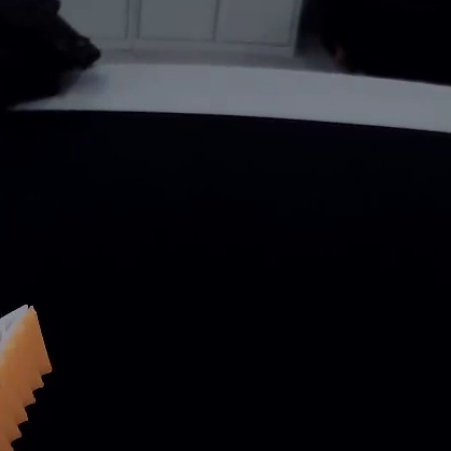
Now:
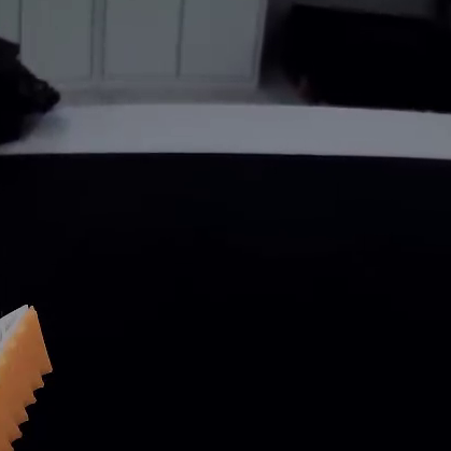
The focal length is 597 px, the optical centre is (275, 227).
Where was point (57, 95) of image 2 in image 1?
[98, 52]
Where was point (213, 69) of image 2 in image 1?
[250, 34]
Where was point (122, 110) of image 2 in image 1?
[163, 70]
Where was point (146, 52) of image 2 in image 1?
[183, 14]
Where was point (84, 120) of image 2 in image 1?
[124, 78]
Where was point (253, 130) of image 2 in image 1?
[297, 97]
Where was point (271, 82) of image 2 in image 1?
[308, 50]
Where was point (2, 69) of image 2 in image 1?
[42, 24]
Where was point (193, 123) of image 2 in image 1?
[236, 86]
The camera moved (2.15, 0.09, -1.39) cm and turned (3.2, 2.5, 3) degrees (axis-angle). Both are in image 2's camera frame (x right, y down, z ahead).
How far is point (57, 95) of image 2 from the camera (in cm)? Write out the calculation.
Match in image 1: (98, 52)
Lens distortion: too large to triangulate
Estimated depth ≈ 93.8 cm
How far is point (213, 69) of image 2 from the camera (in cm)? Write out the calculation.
Match in image 1: (250, 34)
Lens distortion: too large to triangulate
Estimated depth ≈ 354.0 cm
